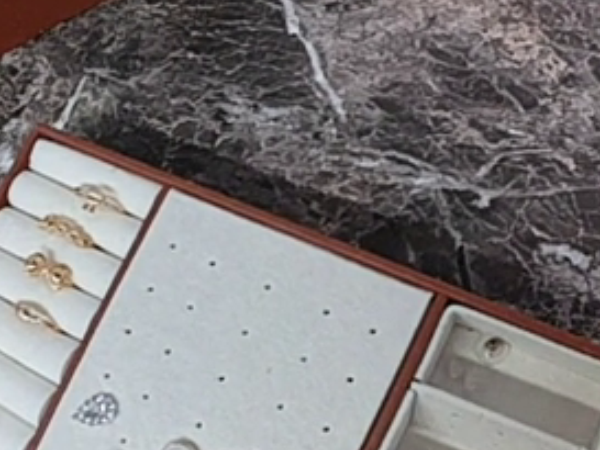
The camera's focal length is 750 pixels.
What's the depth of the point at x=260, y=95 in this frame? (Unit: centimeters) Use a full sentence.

The picture puts the point at x=260, y=95 at a depth of 26.2 cm.

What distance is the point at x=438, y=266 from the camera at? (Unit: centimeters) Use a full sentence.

The z-distance from the camera to the point at x=438, y=266 is 22.7 cm.

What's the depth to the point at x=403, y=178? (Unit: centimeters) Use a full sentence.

The estimated depth of the point at x=403, y=178 from the camera is 23.9 cm.

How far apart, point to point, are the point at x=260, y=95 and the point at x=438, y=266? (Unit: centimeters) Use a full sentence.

As the crow flies, the point at x=260, y=95 to the point at x=438, y=266 is 8.8 cm.

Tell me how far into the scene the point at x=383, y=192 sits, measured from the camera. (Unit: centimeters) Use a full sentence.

From the viewpoint of this photo, the point at x=383, y=192 is 23.9 cm away.

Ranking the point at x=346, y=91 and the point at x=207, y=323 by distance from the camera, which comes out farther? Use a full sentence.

For the point at x=346, y=91 versus the point at x=207, y=323, the deeper object is the point at x=346, y=91.

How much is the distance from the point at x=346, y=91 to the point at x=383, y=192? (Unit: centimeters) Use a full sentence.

Measured point to point, the point at x=346, y=91 and the point at x=383, y=192 are 4.0 cm apart.

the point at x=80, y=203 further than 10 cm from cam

yep

